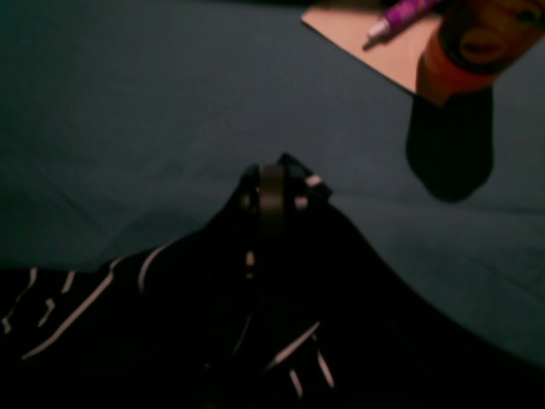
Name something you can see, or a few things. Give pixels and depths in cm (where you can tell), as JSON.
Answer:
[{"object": "purple pen", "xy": [399, 17], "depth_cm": 25.9}, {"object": "t-shirt", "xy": [172, 318]}]

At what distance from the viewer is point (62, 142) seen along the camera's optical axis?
24.3 centimetres

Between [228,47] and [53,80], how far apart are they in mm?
145

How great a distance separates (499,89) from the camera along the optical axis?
0.831 feet

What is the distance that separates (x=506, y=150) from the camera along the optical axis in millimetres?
240

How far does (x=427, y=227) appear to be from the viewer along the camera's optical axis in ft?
0.742

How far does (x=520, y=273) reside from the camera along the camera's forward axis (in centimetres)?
21.8

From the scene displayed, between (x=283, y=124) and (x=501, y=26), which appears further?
(x=283, y=124)

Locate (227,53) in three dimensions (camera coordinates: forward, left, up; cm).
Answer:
(26.2, 3.7, 12.7)

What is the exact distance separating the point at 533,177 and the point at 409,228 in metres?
0.110

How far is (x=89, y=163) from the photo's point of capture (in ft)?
0.783

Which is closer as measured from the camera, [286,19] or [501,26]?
[501,26]

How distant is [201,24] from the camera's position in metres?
0.270

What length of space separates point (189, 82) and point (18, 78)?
0.139 m

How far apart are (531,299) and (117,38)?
1.252ft

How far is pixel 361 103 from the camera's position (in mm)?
251

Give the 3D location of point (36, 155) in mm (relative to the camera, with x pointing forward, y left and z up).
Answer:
(240, 179, 37)
